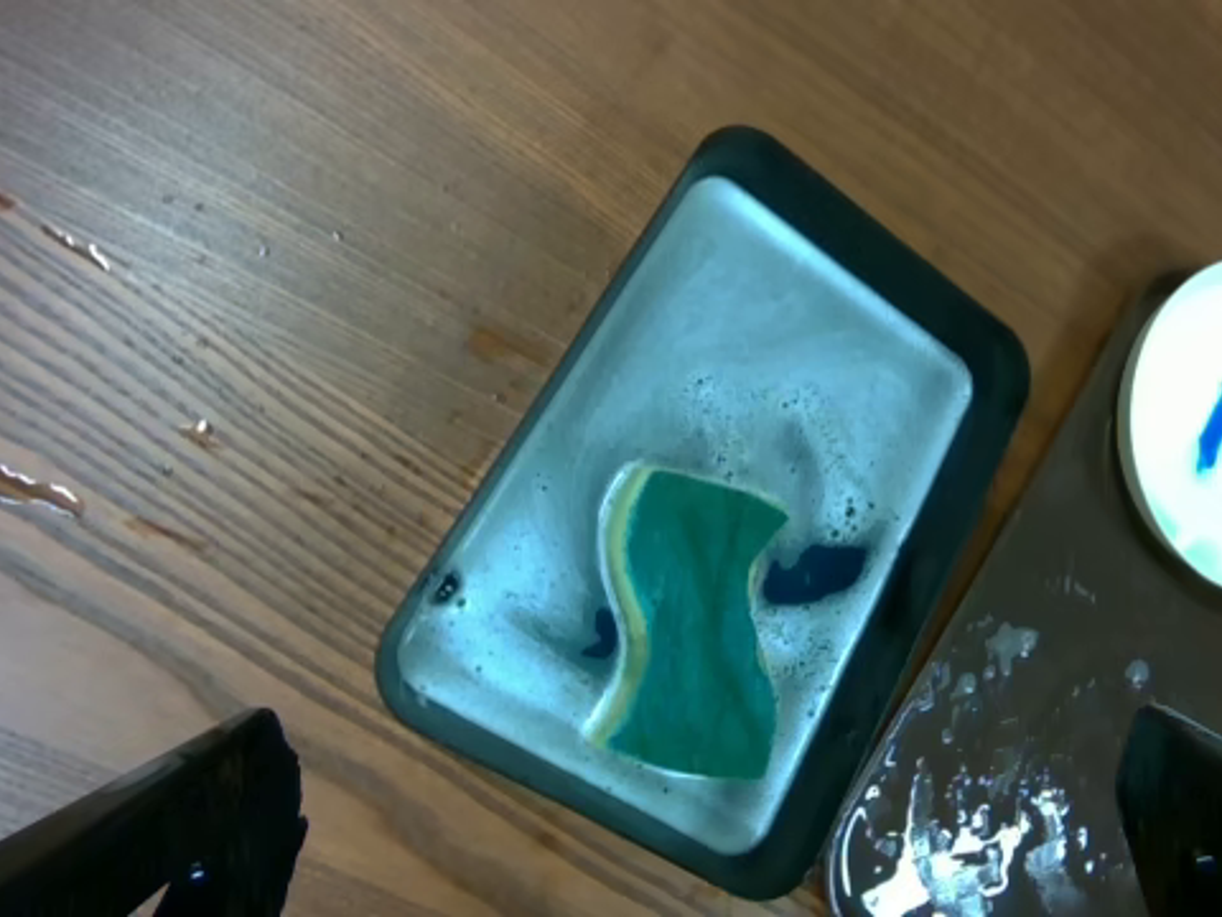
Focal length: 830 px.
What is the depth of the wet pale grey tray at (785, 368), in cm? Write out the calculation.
Actual span ≈ 29.6 cm
Edge pixels: (562, 802), (917, 258)
Apparent span = √((917 - 562)² + (802 - 258)²) = 650 px
Distance from the camera = focal length × actual span / apparent span = 830 × 29.6 / 650 = 37.8 cm
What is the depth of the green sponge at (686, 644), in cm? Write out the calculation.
Actual span ≈ 11.7 cm
Edge pixels: (677, 771), (698, 479)
Apparent span = √((698 - 677)² + (771 - 479)²) = 293 px
Distance from the camera = focal length × actual span / apparent span = 830 × 11.7 / 293 = 33.1 cm
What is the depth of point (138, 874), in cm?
7.1
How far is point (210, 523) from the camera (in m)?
0.29
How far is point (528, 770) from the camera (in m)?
0.32
